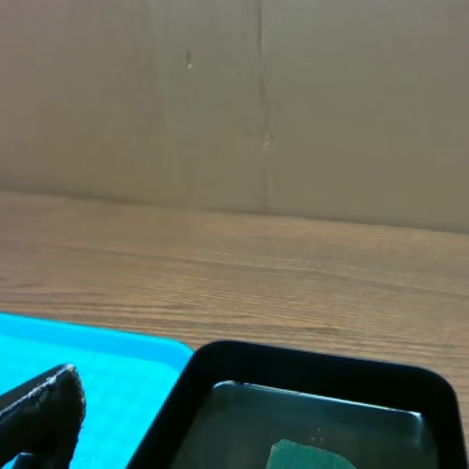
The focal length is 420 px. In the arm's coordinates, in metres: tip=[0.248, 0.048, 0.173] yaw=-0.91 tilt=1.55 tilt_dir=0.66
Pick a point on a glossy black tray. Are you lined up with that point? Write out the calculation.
Glossy black tray: pixel (313, 371)
Going straight down, the gripper lands: below the picture
Error right in the picture ≈ 0.022 m
Error up in the picture ≈ 0.172 m
Picture right, in the arm's axes = (cos(yaw), sin(yaw)) = (cos(-0.91), sin(-0.91)) = (0.614, -0.790)
Picture up, in the arm's axes = (-sin(yaw), cos(yaw)) = (0.790, 0.614)
Move = error right * picture right + error up * picture up = 0.022 * (0.614, -0.790) + 0.172 * (0.790, 0.614) = (0.149, 0.088) m
Target = tip + move = (0.248, 0.048) + (0.149, 0.088) = (0.397, 0.136) m
Length of the move = sqrt(0.149^2 + 0.088^2) = 0.173 m
Lined up (within 0.02 m)? 0.173 >= 0.02, so no
